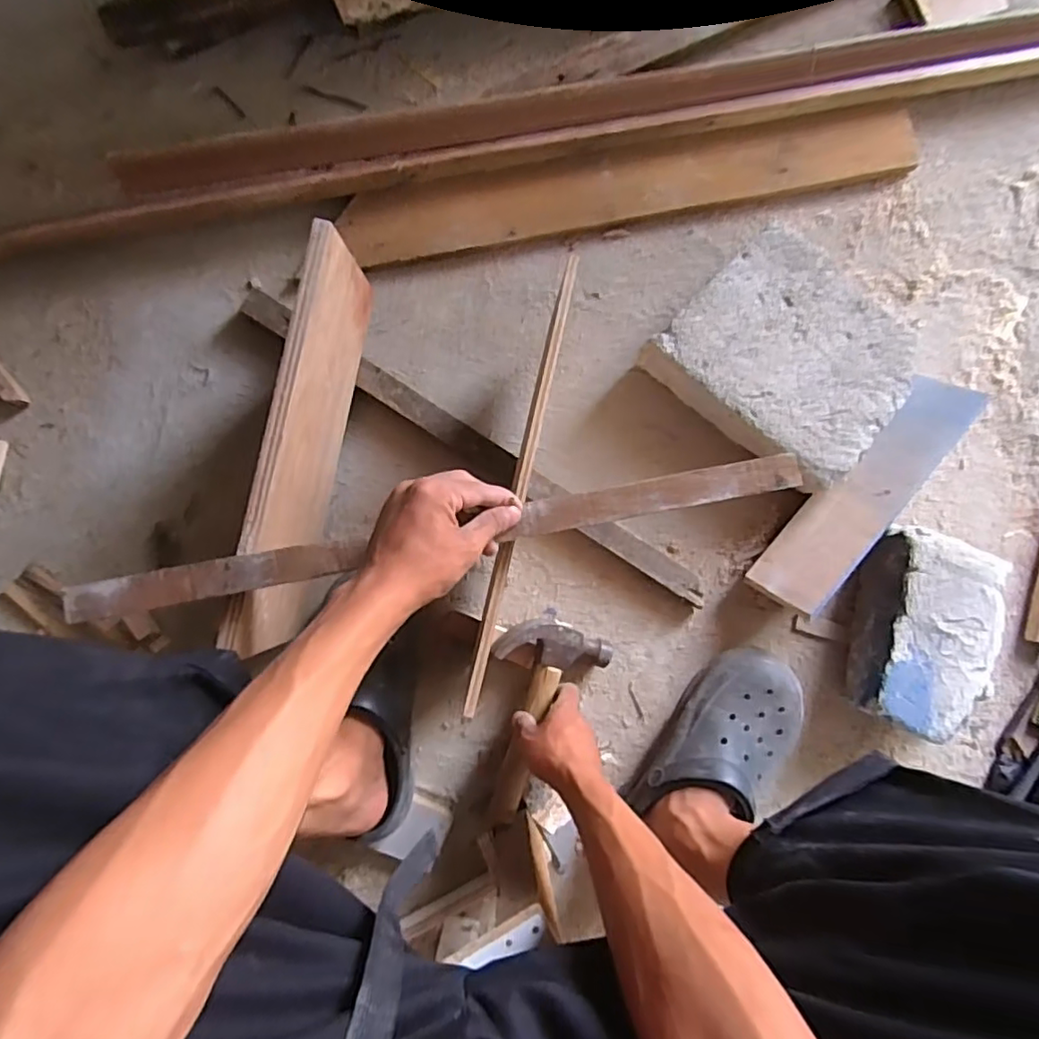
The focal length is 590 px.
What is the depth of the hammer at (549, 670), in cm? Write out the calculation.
Edges: (606, 642), (492, 826)
Actual size across the view ≈ 23.1 cm
Size in pixels = √((606 - 492)² + (826 - 642)²) = 216 px
Depth = focal length · actual size / size in pixels = 590 · 23.1 / 216 = 63.1 cm
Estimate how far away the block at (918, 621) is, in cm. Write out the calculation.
Edges: (927, 529), (927, 741)
Actual size across the view ≈ 23.1 cm
Size in pixels = 741 - 529 = 212 px
Depth = focal length · actual size / size in pixels = 590 · 23.1 / 212 = 64.3 cm
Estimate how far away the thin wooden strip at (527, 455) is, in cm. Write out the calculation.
Edges: (574, 250), (465, 719)
Actual size across the view ≈ 41.1 cm
Size in pixels = √((574 - 465)² + (719 - 250)²) = 481 px
Depth = focal length · actual size / size in pixels = 590 · 41.1 / 481 = 50.4 cm
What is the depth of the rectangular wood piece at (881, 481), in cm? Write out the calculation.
Edges: (956, 385), (776, 602)
Actual size across the view ≈ 30.8 cm
Size in pixels = √((956 - 776)² + (602 - 385)²) = 282 px
Depth = focal length · actual size / size in pixels = 590 · 30.8 / 282 = 64.4 cm
